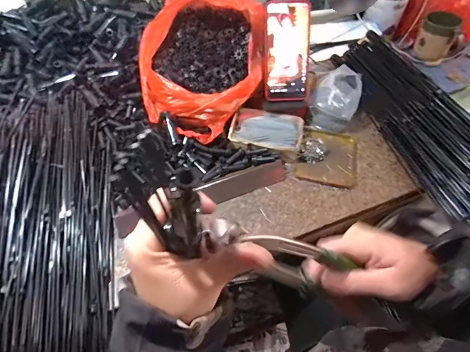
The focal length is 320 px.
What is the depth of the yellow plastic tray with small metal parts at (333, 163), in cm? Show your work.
Edges: (294, 163), (356, 175)
Actual span: about 11.5 cm
Apparent span = sqrt((356 - 294)^2 + (175 - 163)^2) = 63 px
Depth = focal length * actual span / apparent span = 320 * 11.5 / 63 = 58.4 cm
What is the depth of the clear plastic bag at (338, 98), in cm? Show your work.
Edges: (339, 66), (339, 132)
Actual span: about 12.8 cm
Apparent span = 132 - 66 = 66 px
Depth = focal length * actual span / apparent span = 320 * 12.8 / 66 = 62.1 cm
